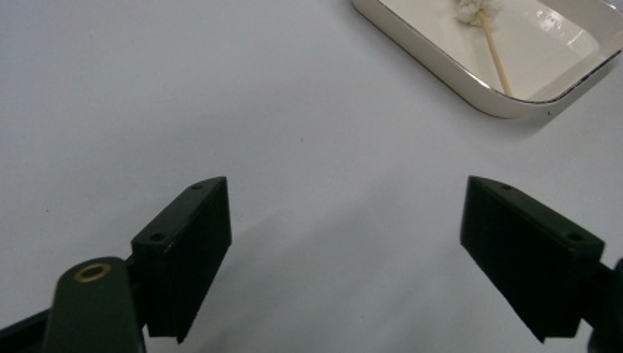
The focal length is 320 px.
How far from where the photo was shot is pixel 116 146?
13.2 centimetres

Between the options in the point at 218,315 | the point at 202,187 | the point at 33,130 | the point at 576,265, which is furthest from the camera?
the point at 33,130

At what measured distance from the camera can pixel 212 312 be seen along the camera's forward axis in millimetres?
104

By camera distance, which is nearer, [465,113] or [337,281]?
[337,281]

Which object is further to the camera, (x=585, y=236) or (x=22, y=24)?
(x=22, y=24)

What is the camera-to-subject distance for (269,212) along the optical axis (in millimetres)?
125

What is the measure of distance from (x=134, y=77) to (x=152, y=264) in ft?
0.412

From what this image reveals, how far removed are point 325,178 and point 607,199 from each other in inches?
5.35

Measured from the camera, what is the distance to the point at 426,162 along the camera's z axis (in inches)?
5.82

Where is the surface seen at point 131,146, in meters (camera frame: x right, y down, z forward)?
(-0.075, -0.012, 0.133)

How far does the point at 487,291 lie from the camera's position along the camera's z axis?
0.119 meters

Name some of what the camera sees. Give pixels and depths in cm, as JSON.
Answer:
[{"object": "tray", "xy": [441, 69], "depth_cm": 17.1}, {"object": "skewer", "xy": [495, 56], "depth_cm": 19.4}]

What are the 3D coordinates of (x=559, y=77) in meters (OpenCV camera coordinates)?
(0.151, -0.060, 0.192)

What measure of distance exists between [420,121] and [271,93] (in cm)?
7.7

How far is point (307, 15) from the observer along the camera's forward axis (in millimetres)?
196

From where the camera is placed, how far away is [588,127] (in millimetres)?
175

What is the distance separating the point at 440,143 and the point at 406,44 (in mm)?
66

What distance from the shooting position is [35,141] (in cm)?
12.8
